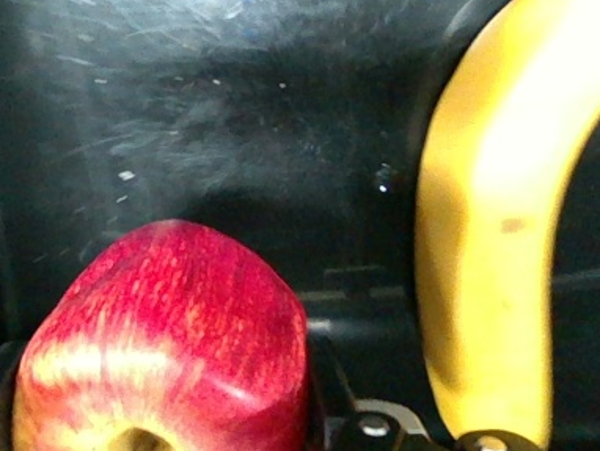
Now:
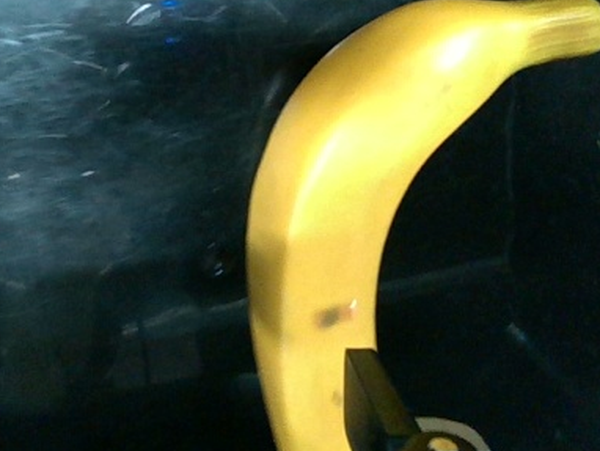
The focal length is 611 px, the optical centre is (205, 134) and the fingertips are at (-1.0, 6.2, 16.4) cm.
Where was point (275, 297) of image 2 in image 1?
[462, 201]
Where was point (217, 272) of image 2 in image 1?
[385, 191]
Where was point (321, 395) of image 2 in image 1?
[492, 299]
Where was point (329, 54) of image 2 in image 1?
out of view
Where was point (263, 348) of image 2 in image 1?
[432, 252]
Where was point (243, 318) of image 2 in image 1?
[403, 234]
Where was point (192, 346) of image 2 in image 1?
[350, 258]
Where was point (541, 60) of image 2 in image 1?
out of view
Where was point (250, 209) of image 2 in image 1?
[433, 128]
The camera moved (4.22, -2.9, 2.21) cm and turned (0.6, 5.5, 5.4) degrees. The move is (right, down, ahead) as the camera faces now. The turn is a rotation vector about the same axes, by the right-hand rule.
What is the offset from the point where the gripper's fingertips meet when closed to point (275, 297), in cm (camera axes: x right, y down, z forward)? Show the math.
Same point in image 1: (462, 201)
Lens distortion: small
Without the rotation = (462, 201) rotated by (-0.6, -5.5, -5.4) degrees = (401, 184)
Disparity in x = 401 − 275 = 126 px
Pixels from centre = 401 − 205 = 196 px
Depth = (focal length × move right − pixels from centre × move ahead) ÷ disparity = (611 × 4.22 − 196 × 2.21) ÷ 126 = (2578.42 − 433.16) ÷ 126 = 2145.26 ÷ 126 = 17.0 cm
Right of the camera = (x − centre x) × depth ÷ focal length = (275 − 205) × 17.0 ÷ 611 = 1.9 cm
Down from the camera = (y − centre y) × depth ÷ focal length = (297 − 134) × 17.0 ÷ 611 = 4.5 cm
Offset = (right, down, depth) − fingertips = (1.9, 4.5, 17.0) − (-1.0, 6.2, 16.4) = (2.9, -1.7, 0.6) cm
Between the fingers? maybe
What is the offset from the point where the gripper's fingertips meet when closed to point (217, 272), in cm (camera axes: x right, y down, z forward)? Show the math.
Same point in image 1: (385, 191)
Lens distortion: small
Without the rotation = (385, 191) rotated by (-0.6, -5.5, -5.4) degrees = (328, 182)
Disparity in x = 328 − 217 = 111 px
Pixels from centre = 328 − 205 = 123 px
Depth = (focal length × move right − pixels from centre × move ahead) ÷ disparity = (611 × 4.22 − 123 × 2.21) ÷ 111 = (2578.42 − 271.83) ÷ 111 = 2306.59 ÷ 111 = 20.8 cm
Right of the camera = (x − centre x) × depth ÷ focal length = (217 − 205) × 20.8 ÷ 611 = 0.4 cm
Down from the camera = (y − centre y) × depth ÷ focal length = (272 − 134) × 20.8 ÷ 611 = 4.7 cm
Offset = (right, down, depth) − fingertips = (0.4, 4.7, 20.8) − (-1.0, 6.2, 16.4) = (1.4, -1.5, 4.4) cm
Between the fingers? no
